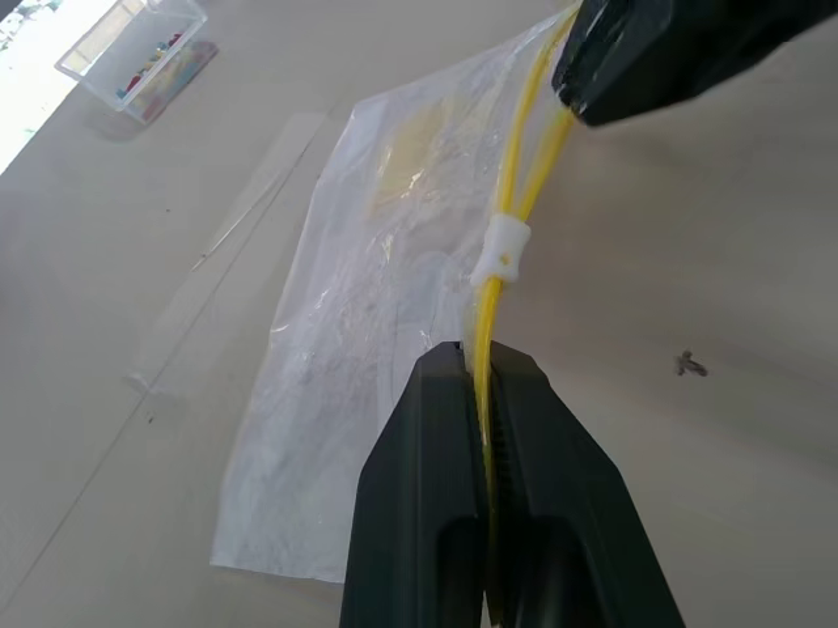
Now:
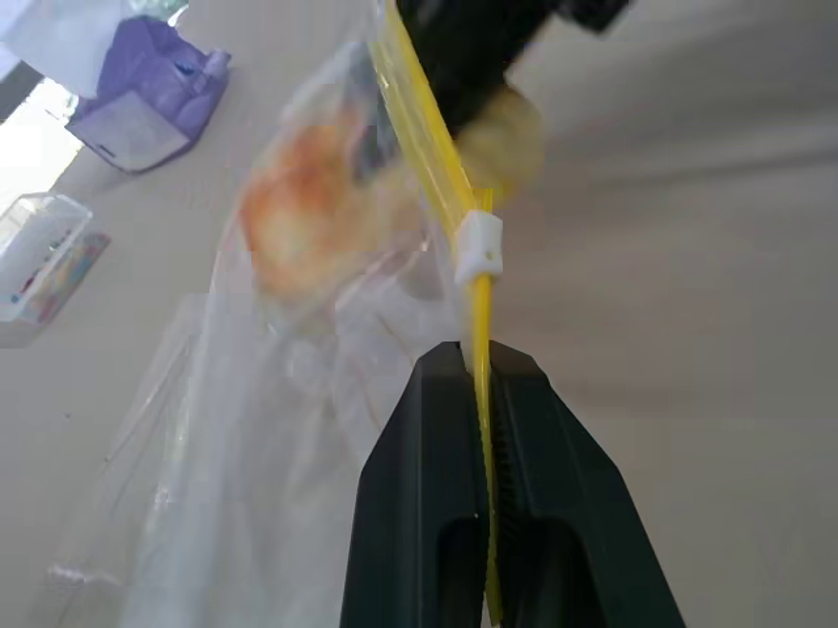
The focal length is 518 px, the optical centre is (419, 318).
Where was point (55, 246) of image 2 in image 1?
[163, 48]
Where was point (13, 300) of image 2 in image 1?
[119, 95]
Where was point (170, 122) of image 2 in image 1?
out of view
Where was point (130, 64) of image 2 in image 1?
out of view
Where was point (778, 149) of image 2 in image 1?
out of view
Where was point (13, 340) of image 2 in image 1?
[116, 135]
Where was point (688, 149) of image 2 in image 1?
out of view
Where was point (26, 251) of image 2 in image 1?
[136, 46]
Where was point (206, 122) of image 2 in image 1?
out of view
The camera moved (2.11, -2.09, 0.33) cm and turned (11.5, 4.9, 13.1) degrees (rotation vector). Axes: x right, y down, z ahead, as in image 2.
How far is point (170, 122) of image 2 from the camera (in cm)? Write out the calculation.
Same point in image 1: out of view, so can't triangulate
Depth ≈ 39.7 cm
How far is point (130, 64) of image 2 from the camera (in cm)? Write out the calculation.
Same point in image 1: out of view, so can't triangulate
Depth ≈ 38.2 cm
